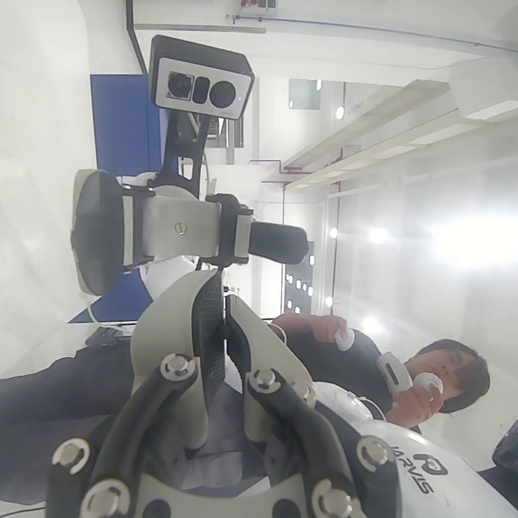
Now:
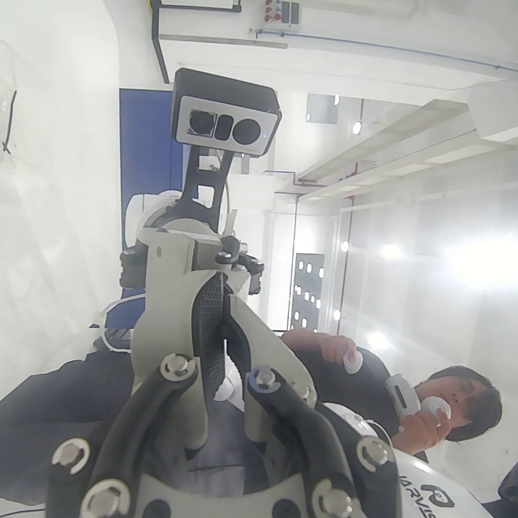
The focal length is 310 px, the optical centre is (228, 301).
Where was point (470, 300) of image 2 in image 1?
[459, 279]
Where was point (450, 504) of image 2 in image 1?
[444, 471]
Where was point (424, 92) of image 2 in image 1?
[405, 73]
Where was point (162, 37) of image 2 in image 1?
[137, 26]
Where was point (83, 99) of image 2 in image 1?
[50, 82]
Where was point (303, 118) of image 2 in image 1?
[286, 104]
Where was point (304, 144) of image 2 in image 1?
[288, 131]
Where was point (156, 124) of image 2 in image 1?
[131, 109]
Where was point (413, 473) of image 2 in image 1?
[405, 444]
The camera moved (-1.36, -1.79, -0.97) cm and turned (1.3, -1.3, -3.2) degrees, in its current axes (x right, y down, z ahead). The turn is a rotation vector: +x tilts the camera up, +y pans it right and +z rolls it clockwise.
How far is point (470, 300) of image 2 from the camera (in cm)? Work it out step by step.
In image 1: (459, 279)
Lens distortion: too large to triangulate
Depth by eye ~ 481.5 cm
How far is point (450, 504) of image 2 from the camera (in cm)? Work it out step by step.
In image 1: (444, 471)
Lens distortion: too large to triangulate
Depth by eye ~ 32.4 cm
